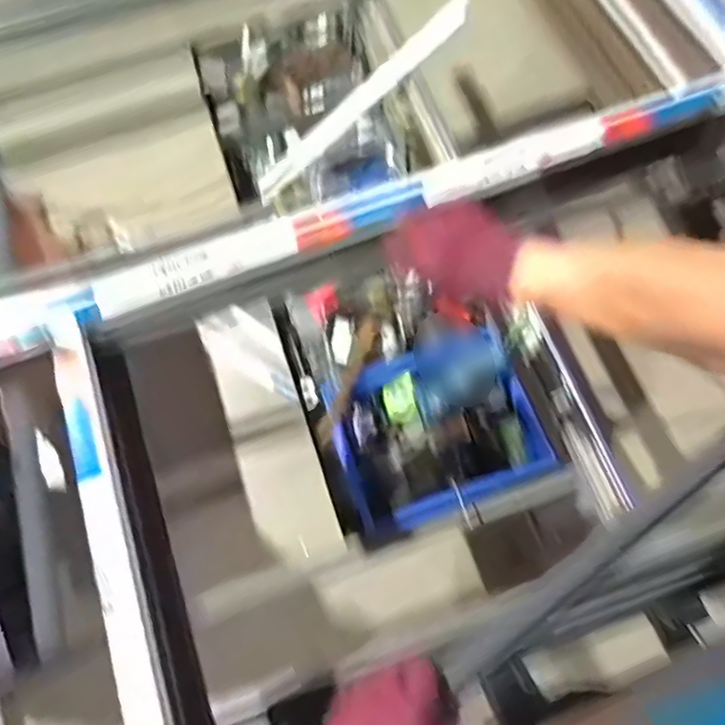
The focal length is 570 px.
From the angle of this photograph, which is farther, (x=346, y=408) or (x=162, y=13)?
(x=162, y=13)

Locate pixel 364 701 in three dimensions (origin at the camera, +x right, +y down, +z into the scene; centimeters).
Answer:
(0.2, 28.2, 47.4)

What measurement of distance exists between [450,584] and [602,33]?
1.186 m

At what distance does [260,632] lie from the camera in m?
1.304

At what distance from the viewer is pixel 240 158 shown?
1320 millimetres

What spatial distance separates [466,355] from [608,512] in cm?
34.1

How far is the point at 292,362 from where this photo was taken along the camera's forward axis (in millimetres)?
1101

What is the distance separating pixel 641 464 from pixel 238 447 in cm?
108.9

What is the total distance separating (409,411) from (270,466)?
653 millimetres

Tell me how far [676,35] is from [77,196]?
1.639 metres

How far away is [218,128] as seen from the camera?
1313 mm

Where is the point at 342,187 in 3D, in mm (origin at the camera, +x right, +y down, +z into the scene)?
(-43, -384, 1252)

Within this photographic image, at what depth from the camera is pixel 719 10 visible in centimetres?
72.8

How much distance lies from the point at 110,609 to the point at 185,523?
90.1cm

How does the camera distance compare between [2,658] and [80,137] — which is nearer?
[2,658]

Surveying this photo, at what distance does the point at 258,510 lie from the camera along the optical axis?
148.6 cm

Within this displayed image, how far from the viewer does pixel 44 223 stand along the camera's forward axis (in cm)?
181.4

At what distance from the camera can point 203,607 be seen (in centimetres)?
126.2

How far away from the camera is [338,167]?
1253 mm

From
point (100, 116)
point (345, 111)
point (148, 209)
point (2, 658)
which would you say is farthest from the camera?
point (148, 209)

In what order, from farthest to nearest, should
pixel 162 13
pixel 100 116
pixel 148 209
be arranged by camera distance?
1. pixel 148 209
2. pixel 100 116
3. pixel 162 13

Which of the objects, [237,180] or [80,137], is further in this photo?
[80,137]

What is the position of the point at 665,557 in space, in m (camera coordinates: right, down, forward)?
(0.396, 0.255, 0.746)
